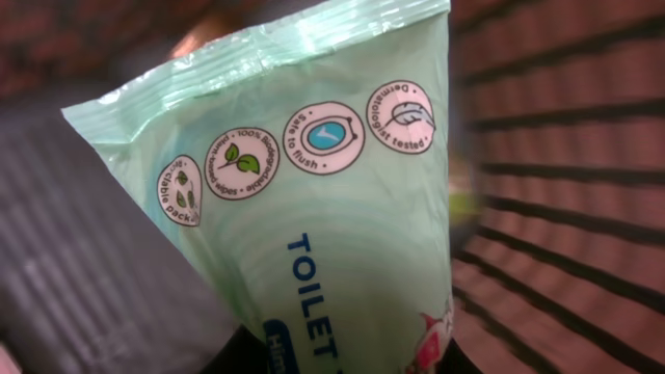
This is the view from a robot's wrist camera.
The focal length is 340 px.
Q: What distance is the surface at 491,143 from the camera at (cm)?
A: It's roughly 25.0 cm from the lens.
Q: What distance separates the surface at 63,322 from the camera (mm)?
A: The surface at 63,322 sits about 239 mm away.
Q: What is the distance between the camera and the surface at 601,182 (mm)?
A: It's 184 mm away.
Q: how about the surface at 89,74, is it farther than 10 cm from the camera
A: Yes.
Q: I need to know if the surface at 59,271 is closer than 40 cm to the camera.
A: Yes.
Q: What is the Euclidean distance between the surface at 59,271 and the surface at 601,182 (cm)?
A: Estimated: 34.9 cm.
